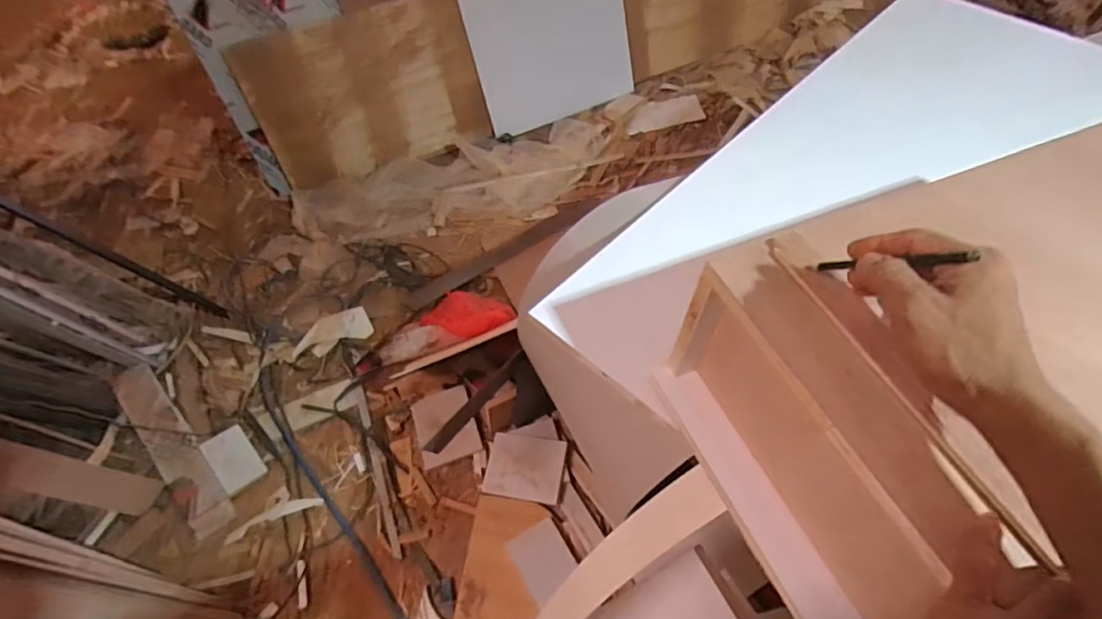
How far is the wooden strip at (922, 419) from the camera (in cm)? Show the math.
Edges: (774, 237), (1059, 568)
Actual span ≈ 32.1 cm
Span in the image = √((1059 - 774)² + (568 - 237)²) = 437 px
Focal length ≈ 550 px
Distance = focal length · actual span / span in the image = 550 · 32.1 / 437 = 40.4 cm
